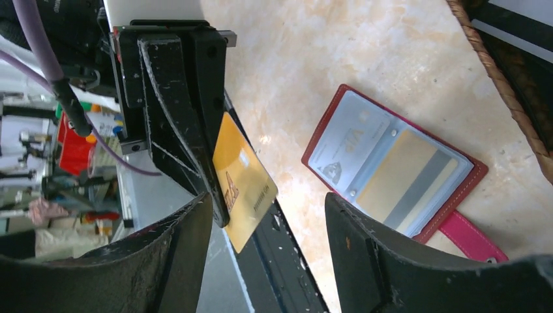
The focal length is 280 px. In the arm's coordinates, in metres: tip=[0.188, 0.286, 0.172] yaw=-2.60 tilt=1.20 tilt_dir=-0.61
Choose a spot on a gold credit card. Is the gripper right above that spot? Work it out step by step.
Gold credit card: pixel (248, 186)
Going straight down, the gripper lands at: (269, 197)
Gap right in the image ~ -0.010 m
Gap up in the image ~ 0.006 m
Image right, in the arm's axes = (cos(yaw), sin(yaw)) = (cos(-2.60), sin(-2.60)) = (-0.857, -0.516)
Image up, in the arm's axes = (-sin(yaw), cos(yaw)) = (0.516, -0.857)
Move = gap right * image right + gap up * image up = -0.010 * (-0.857, -0.516) + 0.006 * (0.516, -0.857) = (0.012, 0.000) m
Goal = tip + move = (0.188, 0.286) + (0.012, 0.000) = (0.200, 0.286) m
Length of the move = sqrt(0.012**2 + 0.000**2) = 0.012 m
Lined up (within 0.02 m)? 0.012 < 0.02, so yes
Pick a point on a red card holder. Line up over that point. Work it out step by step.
Red card holder: pixel (448, 221)
Going straight down, the gripper lands at: (269, 197)
Gap right in the image ~ 0.042 m
Gap up in the image ~ -0.017 m
Image right, in the arm's axes = (cos(yaw), sin(yaw)) = (cos(-2.60), sin(-2.60)) = (-0.857, -0.516)
Image up, in the arm's axes = (-sin(yaw), cos(yaw)) = (0.516, -0.857)
Move = gap right * image right + gap up * image up = 0.042 * (-0.857, -0.516) + (-0.017) * (0.516, -0.857) = (-0.045, -0.007) m
Goal = tip + move = (0.188, 0.286) + (-0.045, -0.007) = (0.143, 0.279) m
Length of the move = sqrt((-0.045)**2 + (-0.007)**2) = 0.046 m
Lined up before the move (within 0.02 m)? 0.046 >= 0.02, so no
